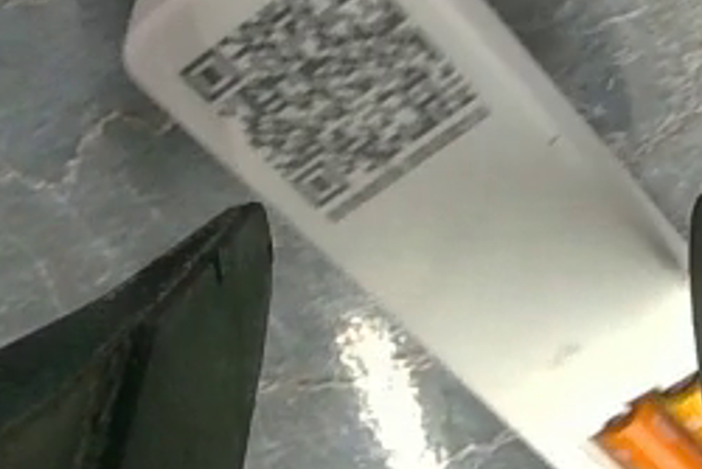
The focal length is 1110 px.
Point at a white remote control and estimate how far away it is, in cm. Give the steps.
Position in the image: (422, 158)
Edges: (407, 333), (613, 154)
Size in pixels = √((613 − 407)² + (333 − 154)²) = 273 px
True size ≈ 3.7 cm
Distance = focal length × true size ÷ size in pixels = 1110 × 3.7 ÷ 273 = 15.0 cm
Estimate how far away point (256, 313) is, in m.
0.147
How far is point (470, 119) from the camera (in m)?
0.136
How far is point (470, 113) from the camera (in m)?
0.136
